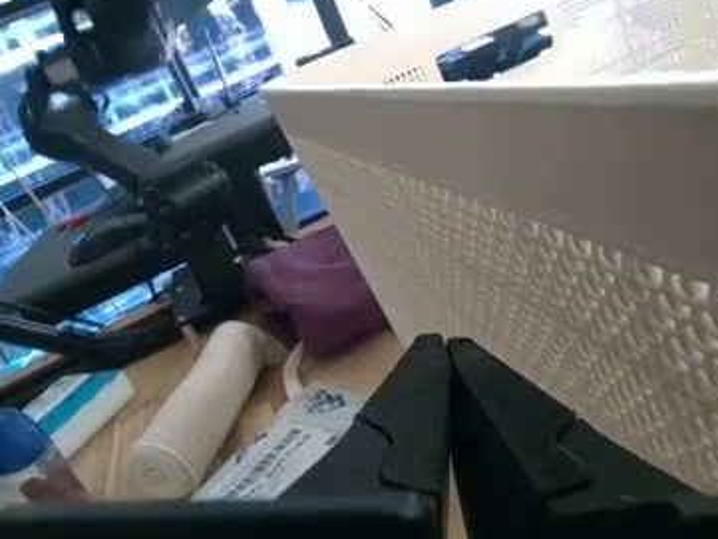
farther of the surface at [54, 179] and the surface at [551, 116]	The surface at [54, 179]
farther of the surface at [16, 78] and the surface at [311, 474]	The surface at [16, 78]
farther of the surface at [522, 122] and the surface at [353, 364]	The surface at [353, 364]
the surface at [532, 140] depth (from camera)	4.0 inches
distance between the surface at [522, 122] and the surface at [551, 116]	0.3 inches
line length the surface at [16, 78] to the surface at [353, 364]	137.5 inches
